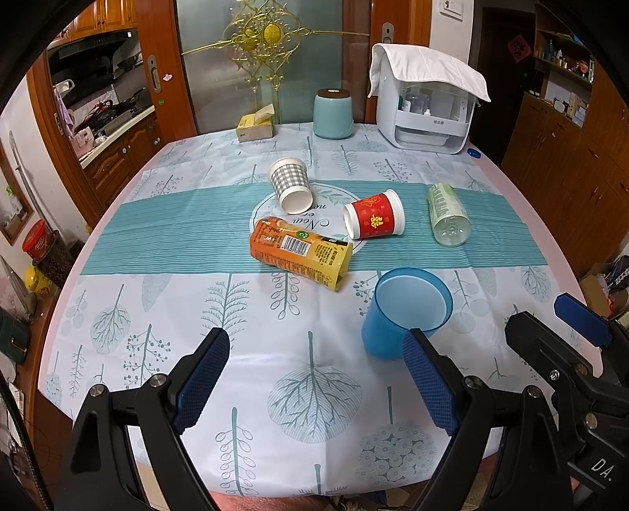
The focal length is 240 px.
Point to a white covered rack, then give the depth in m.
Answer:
(427, 110), 0.472 m

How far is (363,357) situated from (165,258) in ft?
1.114

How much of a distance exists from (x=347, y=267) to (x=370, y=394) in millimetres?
167

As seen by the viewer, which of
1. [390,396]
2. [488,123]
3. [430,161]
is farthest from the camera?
[488,123]

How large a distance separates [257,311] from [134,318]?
7.77 inches

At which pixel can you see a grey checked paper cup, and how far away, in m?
(289,185), 0.367 m

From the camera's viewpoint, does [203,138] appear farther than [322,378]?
Yes

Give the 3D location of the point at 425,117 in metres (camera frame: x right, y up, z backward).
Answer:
(0.282, 0.375, -0.474)

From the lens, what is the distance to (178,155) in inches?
23.79

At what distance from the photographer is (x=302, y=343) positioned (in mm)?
269

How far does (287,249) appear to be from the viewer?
0.287m

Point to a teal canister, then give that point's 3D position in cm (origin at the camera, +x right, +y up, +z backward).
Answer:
[333, 114], at (5.5, 39.8, -53.9)

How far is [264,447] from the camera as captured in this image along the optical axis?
196 millimetres

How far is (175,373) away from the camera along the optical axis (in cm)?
7.4

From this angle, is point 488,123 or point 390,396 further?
point 488,123

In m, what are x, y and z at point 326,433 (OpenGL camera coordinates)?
(0.014, -0.170, -0.205)

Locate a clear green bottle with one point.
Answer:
(448, 214)

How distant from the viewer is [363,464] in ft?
0.595

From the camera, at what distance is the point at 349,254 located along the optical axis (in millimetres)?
298

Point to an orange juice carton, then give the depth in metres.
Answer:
(300, 253), 0.283 metres

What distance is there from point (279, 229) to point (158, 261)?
22.6 centimetres

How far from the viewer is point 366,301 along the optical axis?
0.302 metres

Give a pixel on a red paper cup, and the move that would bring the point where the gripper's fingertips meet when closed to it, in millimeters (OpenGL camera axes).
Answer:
(374, 220), offset (86, 100, -196)
